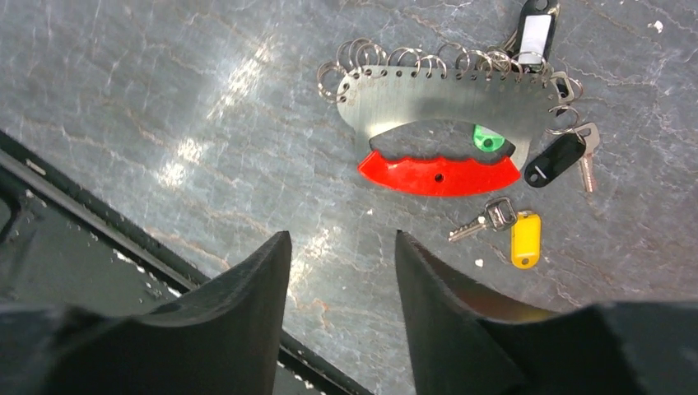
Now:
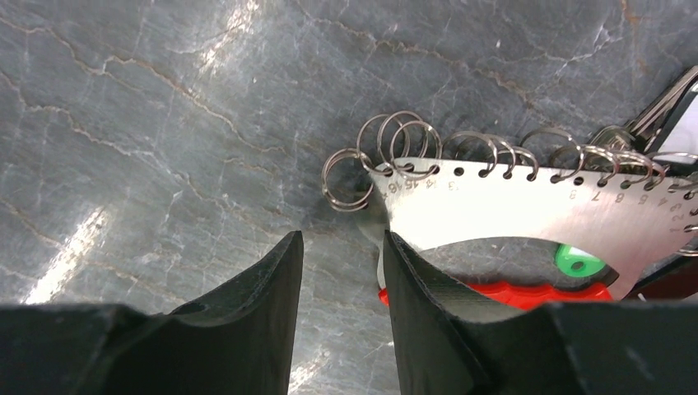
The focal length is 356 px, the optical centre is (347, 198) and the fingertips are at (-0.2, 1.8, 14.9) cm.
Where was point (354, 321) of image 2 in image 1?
[342, 193]
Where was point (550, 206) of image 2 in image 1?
[458, 96]
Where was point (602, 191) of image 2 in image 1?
[489, 84]
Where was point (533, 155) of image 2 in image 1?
[443, 60]
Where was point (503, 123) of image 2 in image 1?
[424, 46]
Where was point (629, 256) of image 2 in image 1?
[518, 131]
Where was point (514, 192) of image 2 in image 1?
[434, 86]
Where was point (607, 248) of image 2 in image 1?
[502, 126]
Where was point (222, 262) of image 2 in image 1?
[254, 147]
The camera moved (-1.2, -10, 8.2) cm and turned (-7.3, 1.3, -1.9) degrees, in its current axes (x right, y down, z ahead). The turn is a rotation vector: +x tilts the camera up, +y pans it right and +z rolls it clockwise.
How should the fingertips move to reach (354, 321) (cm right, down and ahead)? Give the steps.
Match in image 1: (342, 193)
Lens distortion: small
With the camera's turn undone = (342, 193) rotated by (7.3, -1.3, 1.9) degrees = (335, 147)
Shift in y = 147 - 321 = -174 px
Pixels from centre = 147 - 198 = -51 px
Depth = (focal length * move down - pixels from centre * move ahead) / shift = (356 * (-10) - (-51) * 8.2) / (-174) = (-3560 - (-418.2)) / (-174) = -3141.8 / (-174) = 18.1 cm
Right of the camera = (x - centre x) * depth / focal length = (354 - 347) * 18.1 / 356 = 0.4 cm
Down from the camera = (y - centre y) * depth / focal length = (321 - 198) * 18.1 / 356 = 6.3 cm
Offset = (right, down, depth) - fingertips = (0.4, 6.3, 18.1) - (-0.2, 1.8, 14.9) = (0.6, 4.5, 3.2) cm
Would closing now pinch that exact spot? no
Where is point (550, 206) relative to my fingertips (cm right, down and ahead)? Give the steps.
Match in image 1: (458, 96)
Lens distortion: small
With the camera's turn undone = (458, 96) rotated by (7.3, -1.3, 1.9) degrees = (458, 50)
Shift in y = 50 - 206 = -156 px
Pixels from centre = 50 - 198 = -148 px
Depth = (focal length * move down - pixels from centre * move ahead) / shift = (356 * (-10) - (-148) * 8.2) / (-156) = (-3560 - (-1213.6)) / (-156) = -2346.4 / (-156) = 15.0 cm
Right of the camera = (x - centre x) * depth / focal length = (550 - 347) * 15.0 / 356 = 8.6 cm
Down from the camera = (y - centre y) * depth / focal length = (206 - 198) * 15.0 / 356 = 0.3 cm
Offset = (right, down, depth) - fingertips = (8.6, 0.3, 15.0) - (-0.2, 1.8, 14.9) = (8.8, -1.5, 0.1) cm
Would closing now pinch that exact spot? no
